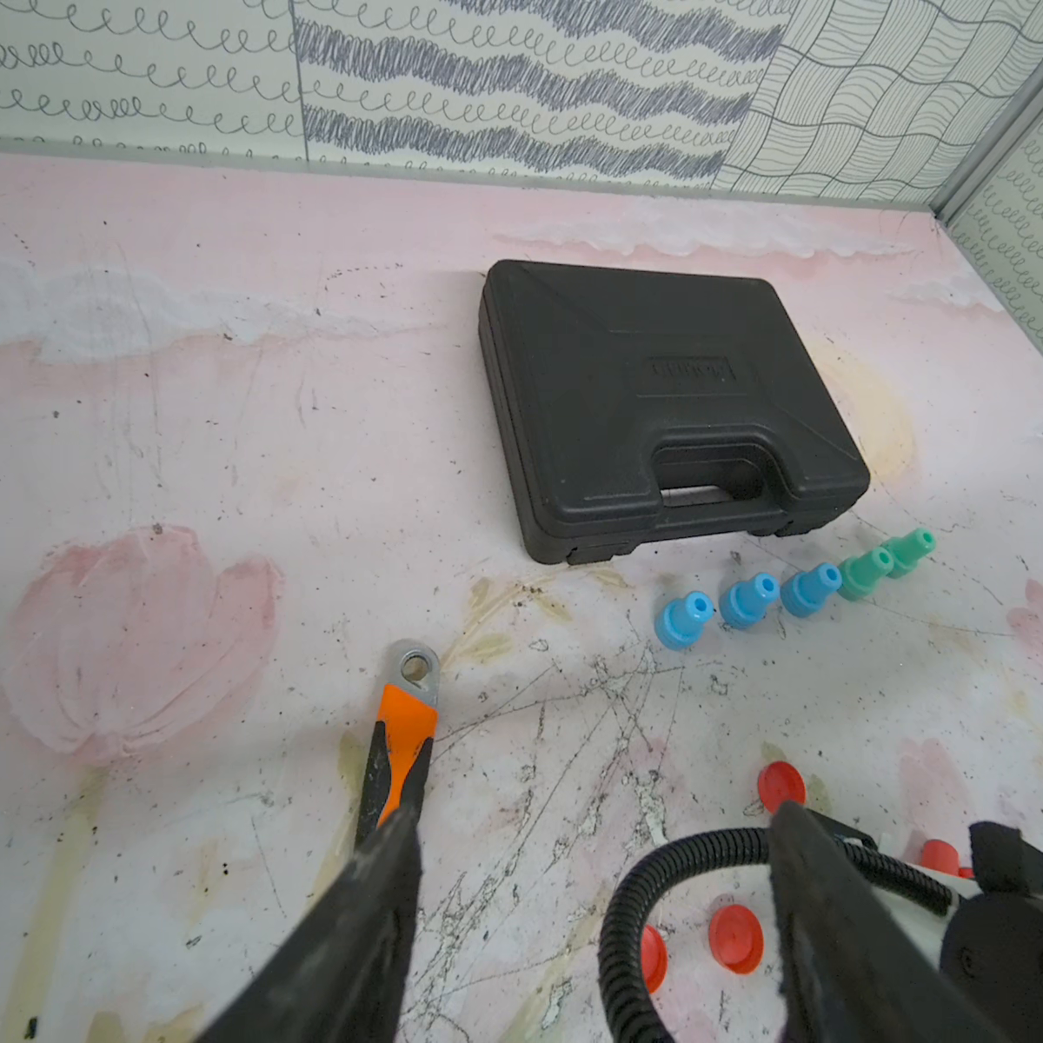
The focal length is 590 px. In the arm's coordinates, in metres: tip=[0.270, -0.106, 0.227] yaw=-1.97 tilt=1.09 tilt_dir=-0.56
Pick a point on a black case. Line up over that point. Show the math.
Black case: at (656, 385)
Going straight down, the gripper lands at: (464, 898)
Offset right in the image ≈ 0.081 m
Offset up in the image ≈ 0.252 m
Image right, in the arm's axes = (cos(yaw), sin(yaw)) = (cos(-1.97), sin(-1.97)) = (-0.389, -0.921)
Image up, in the arm's axes = (-sin(yaw), cos(yaw)) = (0.921, -0.389)
Move = offset right * image right + offset up * image up = 0.081 * (-0.389, -0.921) + 0.252 * (0.921, -0.389) = (0.201, -0.173) m
Goal = tip + move = (0.270, -0.106) + (0.201, -0.173) = (0.471, -0.279) m
Length of the move = sqrt(0.201^2 + (-0.173)^2) = 0.265 m
Already lined up (within 0.02 m)? 0.265 >= 0.02, so no
